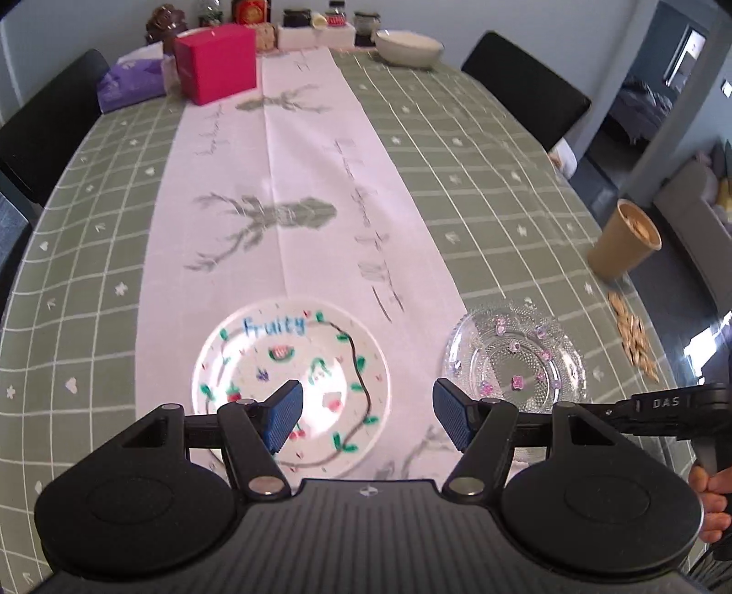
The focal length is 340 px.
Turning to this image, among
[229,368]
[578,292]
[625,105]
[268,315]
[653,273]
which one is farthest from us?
[625,105]

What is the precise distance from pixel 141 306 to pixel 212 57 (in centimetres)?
41.4

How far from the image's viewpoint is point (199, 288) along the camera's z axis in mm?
277

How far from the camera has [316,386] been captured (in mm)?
243

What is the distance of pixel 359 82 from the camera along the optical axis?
0.531 meters

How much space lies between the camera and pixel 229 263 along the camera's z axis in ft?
0.965

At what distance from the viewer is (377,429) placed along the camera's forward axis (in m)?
0.228

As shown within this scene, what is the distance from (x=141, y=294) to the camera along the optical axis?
0.872 feet

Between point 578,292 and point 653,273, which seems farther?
point 653,273

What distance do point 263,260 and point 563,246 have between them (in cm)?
34.7

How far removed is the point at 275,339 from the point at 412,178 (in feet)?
0.839

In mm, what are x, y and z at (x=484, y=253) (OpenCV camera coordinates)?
(123, -54, 341)

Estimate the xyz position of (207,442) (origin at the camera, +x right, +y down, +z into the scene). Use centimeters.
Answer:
(-4.7, 4.0, 8.7)

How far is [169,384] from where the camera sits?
0.754 ft

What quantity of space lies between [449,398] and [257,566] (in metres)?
0.092

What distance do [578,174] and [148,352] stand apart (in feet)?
8.327

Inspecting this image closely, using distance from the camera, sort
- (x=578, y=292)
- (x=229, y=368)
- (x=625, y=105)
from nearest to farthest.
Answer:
(x=229, y=368), (x=578, y=292), (x=625, y=105)

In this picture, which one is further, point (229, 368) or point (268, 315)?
point (268, 315)

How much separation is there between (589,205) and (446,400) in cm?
219.8

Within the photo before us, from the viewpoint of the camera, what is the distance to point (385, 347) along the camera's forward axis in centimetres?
27.2

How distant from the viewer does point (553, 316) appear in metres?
0.312

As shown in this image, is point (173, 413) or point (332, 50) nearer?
point (173, 413)

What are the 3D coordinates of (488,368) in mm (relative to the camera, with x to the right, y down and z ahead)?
(103, 53, 273)
